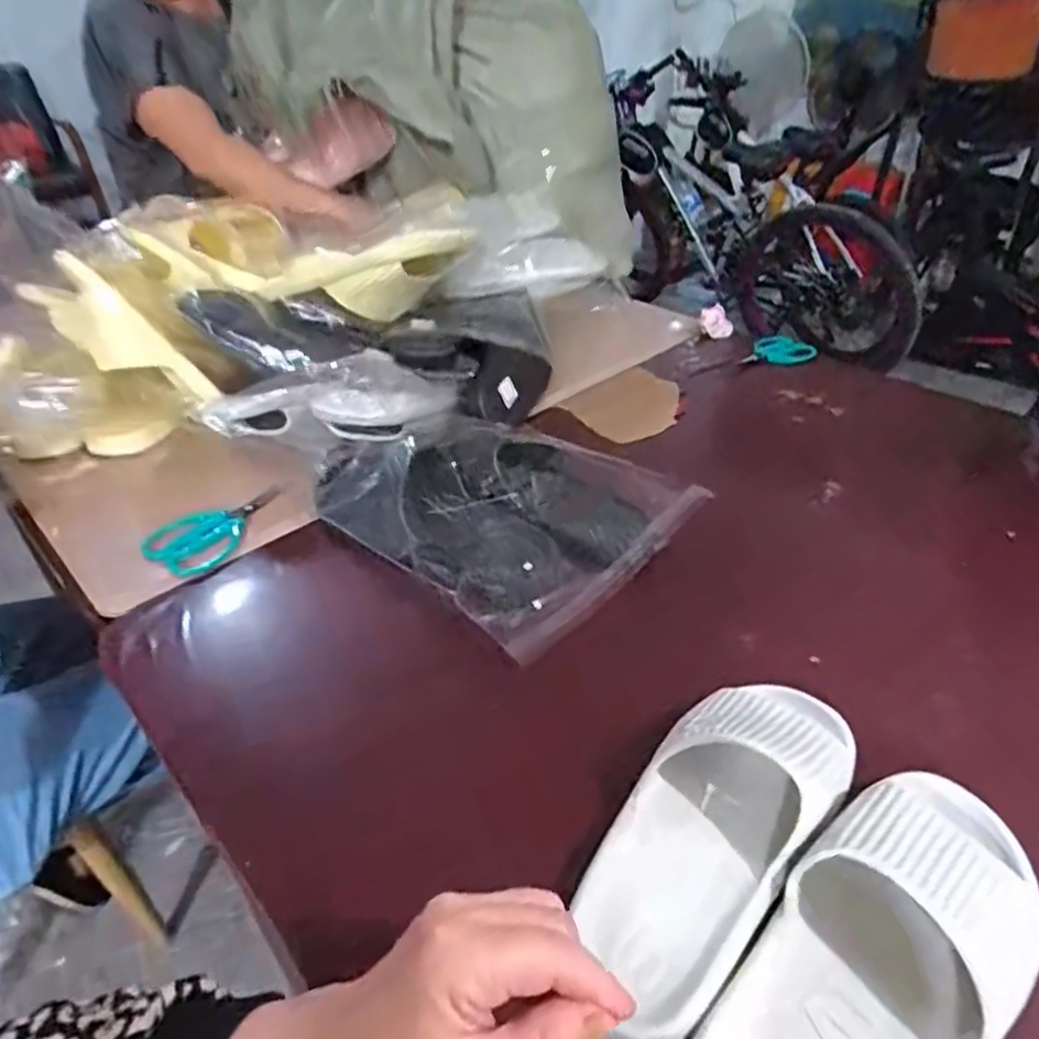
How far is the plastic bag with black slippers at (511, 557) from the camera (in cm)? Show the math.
Edge pixels: (335, 450), (576, 626)
Actual span ≈ 28.7 cm
Apparent span = √((576 - 335)² + (626 - 450)²) = 298 px
Focal length ≈ 680 px
Depth = focal length × actual span / apparent span = 680 × 28.7 / 298 = 65.5 cm
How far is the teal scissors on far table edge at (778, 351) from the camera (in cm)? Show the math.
Edge pixels: (752, 348), (817, 353)
Actual span ≈ 9.8 cm
Apparent span = √((817 - 752)² + (353 - 348)²) = 65 px
Depth = focal length × actual span / apparent span = 680 × 9.8 / 65 = 102.5 cm
